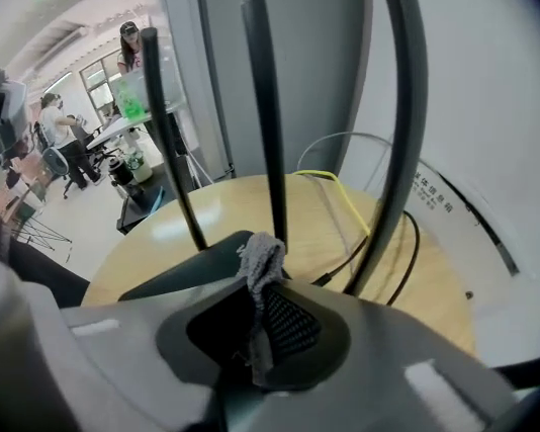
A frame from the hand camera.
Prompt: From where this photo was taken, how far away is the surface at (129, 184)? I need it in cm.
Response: The depth is 52.3 centimeters.

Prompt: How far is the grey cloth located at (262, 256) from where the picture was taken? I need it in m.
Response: It's roughly 0.102 meters from the lens.

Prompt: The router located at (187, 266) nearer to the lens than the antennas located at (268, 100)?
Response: nope

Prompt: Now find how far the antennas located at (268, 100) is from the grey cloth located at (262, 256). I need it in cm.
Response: 9.3 centimeters or so.

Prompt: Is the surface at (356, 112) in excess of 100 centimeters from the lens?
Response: nope

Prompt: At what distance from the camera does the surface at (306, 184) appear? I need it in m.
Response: 0.269 meters, roughly.

